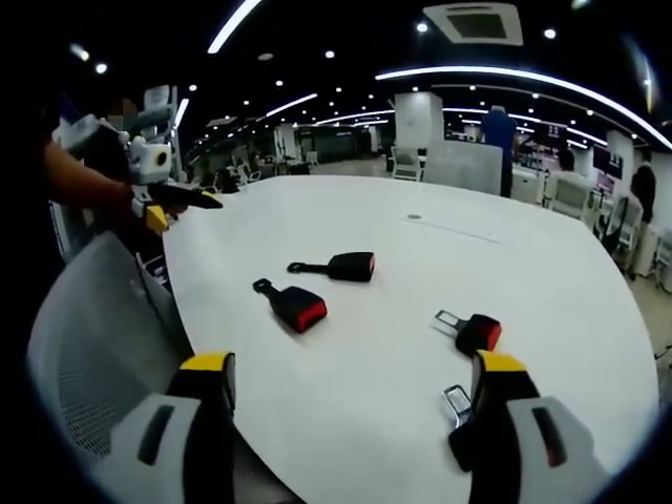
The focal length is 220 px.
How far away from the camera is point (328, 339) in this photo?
255mm

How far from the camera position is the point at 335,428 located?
154 mm

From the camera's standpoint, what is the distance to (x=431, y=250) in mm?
436

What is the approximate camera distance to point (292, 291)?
29.9 cm

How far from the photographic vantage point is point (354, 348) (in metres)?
0.240

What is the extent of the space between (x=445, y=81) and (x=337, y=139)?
3445 mm

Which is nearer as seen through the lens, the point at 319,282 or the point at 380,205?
the point at 319,282

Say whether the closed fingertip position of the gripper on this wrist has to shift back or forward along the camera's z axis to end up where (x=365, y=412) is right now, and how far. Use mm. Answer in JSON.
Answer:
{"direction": "forward", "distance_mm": 42}

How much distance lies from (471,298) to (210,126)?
23.138ft

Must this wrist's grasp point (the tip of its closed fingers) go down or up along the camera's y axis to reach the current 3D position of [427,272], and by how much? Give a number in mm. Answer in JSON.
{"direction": "up", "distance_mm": 35}

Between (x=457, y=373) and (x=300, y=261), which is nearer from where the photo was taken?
(x=457, y=373)

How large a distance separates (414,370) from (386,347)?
0.044 m

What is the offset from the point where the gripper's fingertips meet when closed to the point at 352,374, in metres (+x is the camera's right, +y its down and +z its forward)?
(0.005, 0.061, 0.083)

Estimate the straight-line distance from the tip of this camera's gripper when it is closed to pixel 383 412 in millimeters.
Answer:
97

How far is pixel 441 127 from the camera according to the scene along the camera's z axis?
14.874 feet

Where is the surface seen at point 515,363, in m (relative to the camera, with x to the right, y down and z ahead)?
(0.085, 0.053, 0.076)

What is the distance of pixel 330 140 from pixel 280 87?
2161 mm

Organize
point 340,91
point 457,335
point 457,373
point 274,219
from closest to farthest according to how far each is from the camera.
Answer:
point 457,373 → point 457,335 → point 274,219 → point 340,91

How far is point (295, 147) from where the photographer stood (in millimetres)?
5820

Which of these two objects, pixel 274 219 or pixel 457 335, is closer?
pixel 457 335

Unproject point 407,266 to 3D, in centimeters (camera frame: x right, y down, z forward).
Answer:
(11.7, 1.6, 39.0)

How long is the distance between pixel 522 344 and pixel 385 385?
0.187 m

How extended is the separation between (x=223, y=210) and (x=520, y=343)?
1.134m

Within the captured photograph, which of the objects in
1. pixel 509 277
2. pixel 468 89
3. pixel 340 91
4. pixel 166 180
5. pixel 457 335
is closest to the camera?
pixel 457 335

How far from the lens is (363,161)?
18.751 feet

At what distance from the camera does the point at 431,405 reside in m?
0.164

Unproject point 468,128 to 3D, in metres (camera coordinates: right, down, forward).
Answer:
(3.450, -3.542, 4.636)
